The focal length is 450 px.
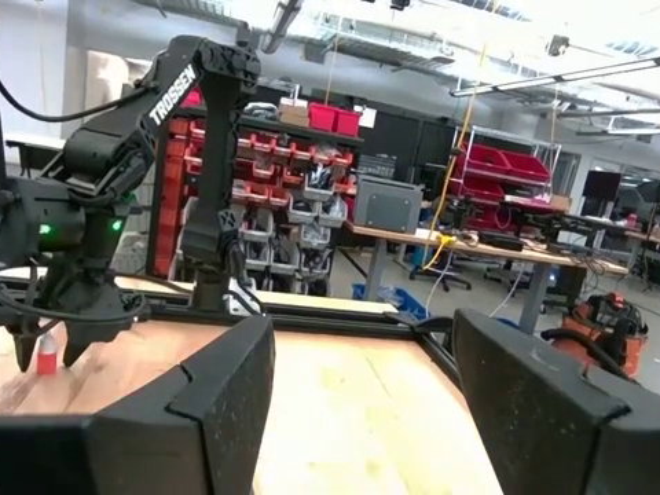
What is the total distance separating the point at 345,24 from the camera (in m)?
4.691

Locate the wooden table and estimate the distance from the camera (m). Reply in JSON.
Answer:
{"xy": [334, 399], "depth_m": 0.555}

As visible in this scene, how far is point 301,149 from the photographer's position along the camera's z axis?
2241 millimetres

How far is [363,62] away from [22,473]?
17.452 feet

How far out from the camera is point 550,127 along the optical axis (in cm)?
510.8

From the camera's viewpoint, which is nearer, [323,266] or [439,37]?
[323,266]

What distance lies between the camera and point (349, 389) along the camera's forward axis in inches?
22.95

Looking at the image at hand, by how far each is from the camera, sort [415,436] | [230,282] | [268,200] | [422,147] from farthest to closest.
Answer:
1. [422,147]
2. [268,200]
3. [230,282]
4. [415,436]

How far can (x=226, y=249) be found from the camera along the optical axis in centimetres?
67.4

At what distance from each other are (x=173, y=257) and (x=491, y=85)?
405.3cm

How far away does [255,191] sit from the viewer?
88.48 inches

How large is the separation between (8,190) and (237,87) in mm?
325

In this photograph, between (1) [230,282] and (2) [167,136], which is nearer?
(1) [230,282]

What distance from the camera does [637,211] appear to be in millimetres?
4528

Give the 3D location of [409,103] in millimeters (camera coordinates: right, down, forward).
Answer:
(899, -1639, 5065)

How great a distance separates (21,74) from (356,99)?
10.883ft

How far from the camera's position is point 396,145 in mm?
4317

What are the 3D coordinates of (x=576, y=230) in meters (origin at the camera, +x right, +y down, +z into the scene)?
(2.019, -0.141, 3.637)
